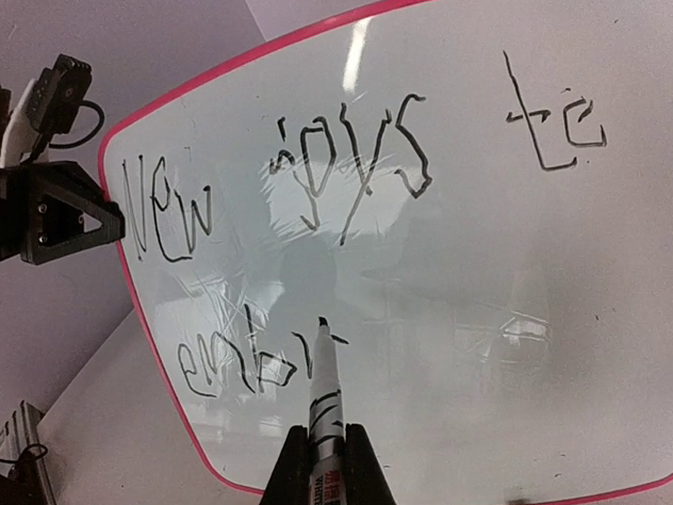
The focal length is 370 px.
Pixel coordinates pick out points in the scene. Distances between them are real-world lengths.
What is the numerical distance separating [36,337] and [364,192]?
565 millimetres

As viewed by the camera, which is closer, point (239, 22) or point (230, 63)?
point (230, 63)

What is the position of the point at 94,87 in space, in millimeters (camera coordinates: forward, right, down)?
(422, -356, -244)

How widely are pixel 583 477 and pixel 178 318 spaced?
0.935 ft

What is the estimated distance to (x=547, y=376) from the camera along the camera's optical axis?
16.3cm

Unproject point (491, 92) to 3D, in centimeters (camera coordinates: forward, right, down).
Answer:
(13.9, 6.7, -6.9)

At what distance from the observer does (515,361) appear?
16.6cm

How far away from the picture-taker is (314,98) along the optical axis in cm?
16.1

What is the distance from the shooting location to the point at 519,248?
0.153m

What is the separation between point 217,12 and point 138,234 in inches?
20.83

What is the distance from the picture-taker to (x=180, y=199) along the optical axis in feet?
0.641

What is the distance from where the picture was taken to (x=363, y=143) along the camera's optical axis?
161 mm

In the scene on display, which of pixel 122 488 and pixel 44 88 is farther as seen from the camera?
pixel 122 488

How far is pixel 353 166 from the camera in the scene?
0.165m

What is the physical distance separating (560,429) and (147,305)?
27.2 centimetres

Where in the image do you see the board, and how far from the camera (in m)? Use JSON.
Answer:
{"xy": [507, 318], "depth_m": 0.162}

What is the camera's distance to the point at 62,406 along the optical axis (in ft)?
1.395

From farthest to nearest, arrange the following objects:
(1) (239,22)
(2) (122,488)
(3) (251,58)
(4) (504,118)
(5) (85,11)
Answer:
(1) (239,22) > (5) (85,11) > (2) (122,488) > (3) (251,58) > (4) (504,118)

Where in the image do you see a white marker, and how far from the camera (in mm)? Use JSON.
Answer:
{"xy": [326, 407], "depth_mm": 99}
